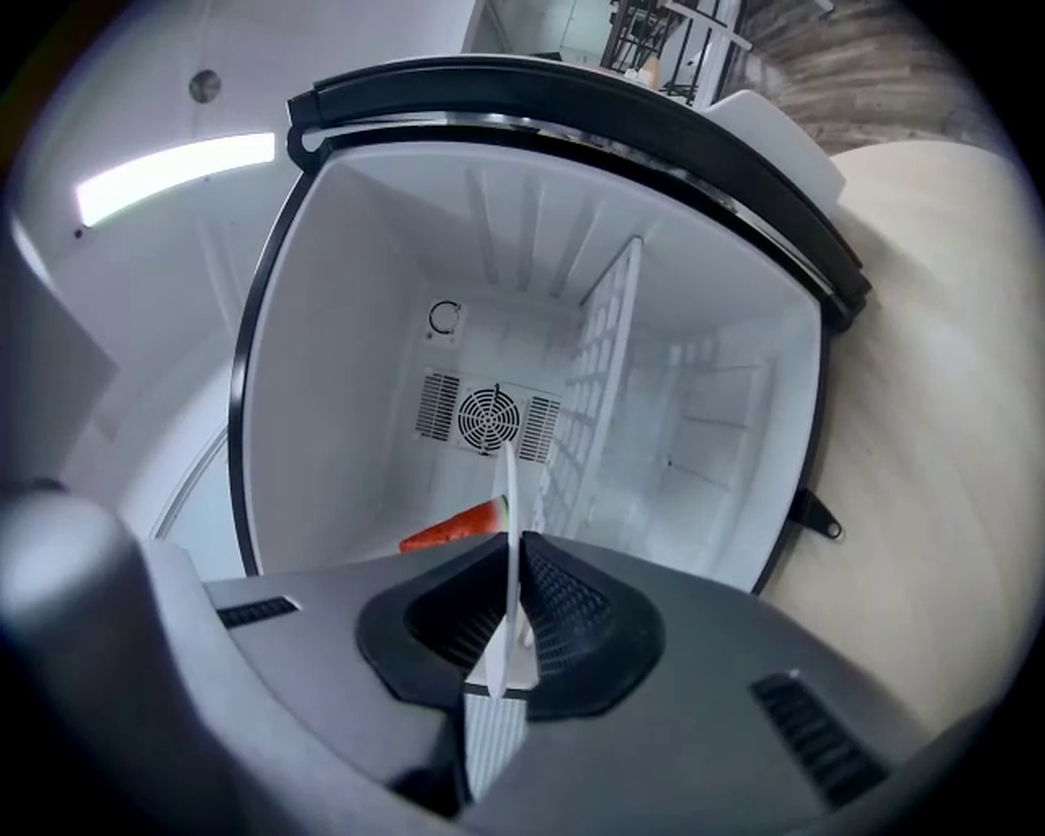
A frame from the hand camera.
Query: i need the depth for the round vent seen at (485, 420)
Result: 12.6 inches.
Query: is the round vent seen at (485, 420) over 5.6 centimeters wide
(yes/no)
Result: Yes.
